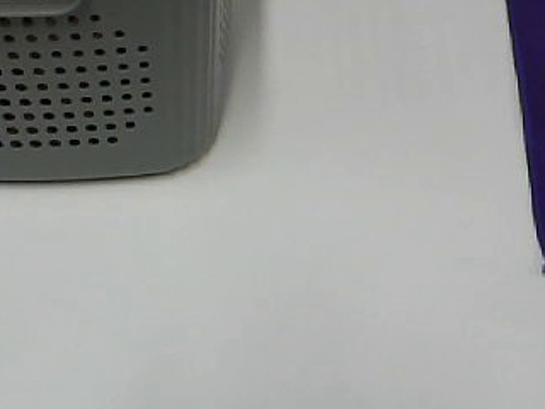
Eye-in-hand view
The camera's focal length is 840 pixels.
the surface at (428, 172) depth estimate: 49.6 centimetres
the surface at (89, 21)/the surface at (295, 123) closer to camera: The surface at (89, 21)
est. distance the surface at (14, 184) to the surface at (295, 123): 17.1 centimetres
the surface at (19, 84) depth from viewpoint: 40.8 centimetres
the surface at (162, 57) range from camera: 40.6 centimetres
the surface at (457, 377) distance from the surface at (19, 84): 25.5 centimetres
